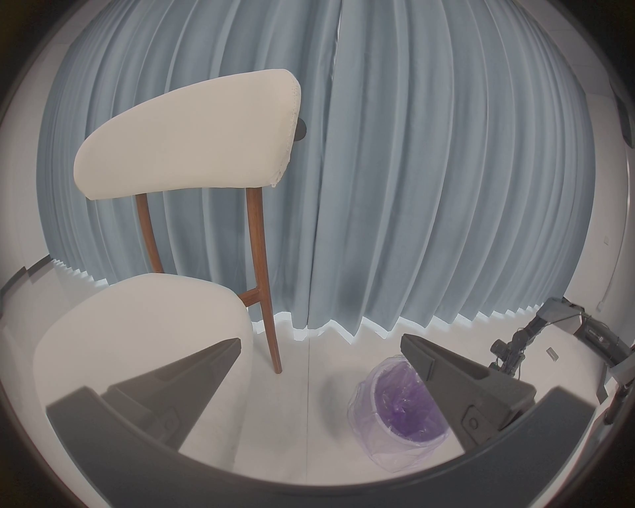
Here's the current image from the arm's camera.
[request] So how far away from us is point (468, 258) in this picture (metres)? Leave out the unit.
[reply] 0.635
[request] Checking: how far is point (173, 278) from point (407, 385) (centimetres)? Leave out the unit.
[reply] 63.7
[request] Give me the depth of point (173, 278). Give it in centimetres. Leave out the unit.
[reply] 28.9
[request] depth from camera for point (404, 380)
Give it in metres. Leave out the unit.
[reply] 0.371
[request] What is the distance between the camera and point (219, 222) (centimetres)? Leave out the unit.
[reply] 53.9
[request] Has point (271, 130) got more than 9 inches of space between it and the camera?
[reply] No.
